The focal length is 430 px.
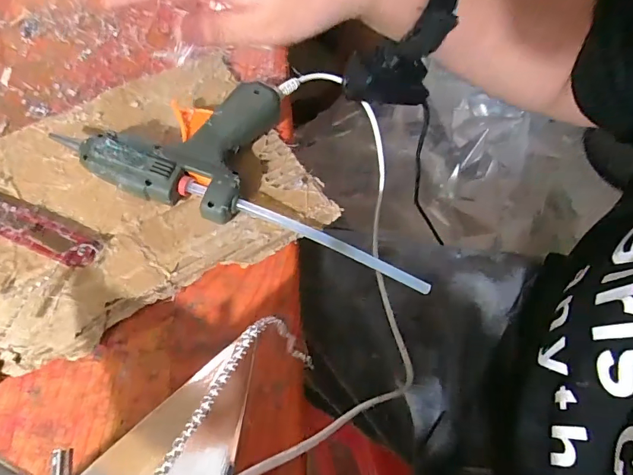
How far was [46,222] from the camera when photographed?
28.7 centimetres

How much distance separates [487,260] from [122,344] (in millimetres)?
346

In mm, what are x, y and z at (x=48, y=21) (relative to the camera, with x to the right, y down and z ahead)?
(-238, -191, 382)

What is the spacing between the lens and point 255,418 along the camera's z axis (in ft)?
0.809

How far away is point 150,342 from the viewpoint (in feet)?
0.871

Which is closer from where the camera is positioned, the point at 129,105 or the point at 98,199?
the point at 98,199

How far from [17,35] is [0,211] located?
0.184m

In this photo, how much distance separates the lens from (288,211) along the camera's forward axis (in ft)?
0.997

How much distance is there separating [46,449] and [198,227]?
6.04 inches

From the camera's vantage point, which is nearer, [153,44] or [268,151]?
[268,151]

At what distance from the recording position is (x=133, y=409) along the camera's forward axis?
0.823 feet

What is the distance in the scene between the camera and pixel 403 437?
41.6 centimetres

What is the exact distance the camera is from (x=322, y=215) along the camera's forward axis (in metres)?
0.309

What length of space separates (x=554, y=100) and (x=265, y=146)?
24.0cm

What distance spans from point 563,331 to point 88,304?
0.922ft

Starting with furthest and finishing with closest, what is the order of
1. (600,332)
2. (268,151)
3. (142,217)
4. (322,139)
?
(322,139)
(268,151)
(142,217)
(600,332)

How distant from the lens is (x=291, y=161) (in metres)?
0.327

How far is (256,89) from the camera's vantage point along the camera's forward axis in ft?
1.055

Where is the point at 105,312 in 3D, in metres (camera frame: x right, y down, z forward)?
(-0.131, 0.046, 0.266)

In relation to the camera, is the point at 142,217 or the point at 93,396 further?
the point at 142,217

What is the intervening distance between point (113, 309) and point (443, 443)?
0.286m

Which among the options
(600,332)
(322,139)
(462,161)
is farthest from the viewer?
(462,161)

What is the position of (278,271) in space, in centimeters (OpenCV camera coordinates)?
(-2.6, 2.3, 28.7)
